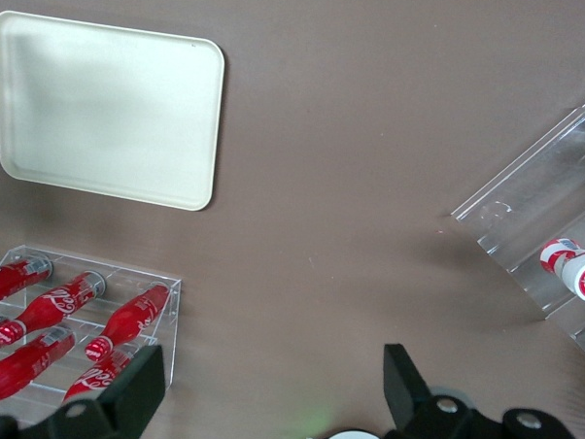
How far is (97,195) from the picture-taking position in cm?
64.0

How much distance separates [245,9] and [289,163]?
0.741 ft

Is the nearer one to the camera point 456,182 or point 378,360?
point 456,182

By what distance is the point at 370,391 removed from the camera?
2.219ft

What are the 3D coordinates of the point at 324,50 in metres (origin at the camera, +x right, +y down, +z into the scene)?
(0.045, -0.242, 0.550)

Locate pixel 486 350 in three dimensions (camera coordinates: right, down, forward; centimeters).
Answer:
(32.0, 21.6, 63.5)

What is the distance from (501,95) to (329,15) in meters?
0.266

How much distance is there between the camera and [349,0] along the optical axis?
0.530 metres

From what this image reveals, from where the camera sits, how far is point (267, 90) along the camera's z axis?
1.870ft

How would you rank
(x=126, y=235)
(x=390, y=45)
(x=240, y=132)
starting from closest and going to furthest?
(x=390, y=45) → (x=240, y=132) → (x=126, y=235)

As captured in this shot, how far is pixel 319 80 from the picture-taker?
55.9cm

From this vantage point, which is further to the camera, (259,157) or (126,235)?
(126,235)

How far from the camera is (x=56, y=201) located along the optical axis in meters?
0.654

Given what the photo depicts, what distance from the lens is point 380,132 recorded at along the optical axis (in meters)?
0.569

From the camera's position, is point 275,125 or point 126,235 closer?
point 275,125

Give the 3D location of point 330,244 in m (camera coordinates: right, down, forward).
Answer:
(0.062, 0.040, 0.619)

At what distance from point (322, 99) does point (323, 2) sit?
5.06 inches

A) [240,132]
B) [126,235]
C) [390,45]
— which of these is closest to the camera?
[390,45]

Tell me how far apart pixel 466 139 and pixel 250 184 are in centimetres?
33.0

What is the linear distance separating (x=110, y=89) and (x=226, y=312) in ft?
1.316

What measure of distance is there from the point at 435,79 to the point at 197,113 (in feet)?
1.154

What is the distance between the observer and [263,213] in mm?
618

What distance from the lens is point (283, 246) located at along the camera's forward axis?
0.628 metres
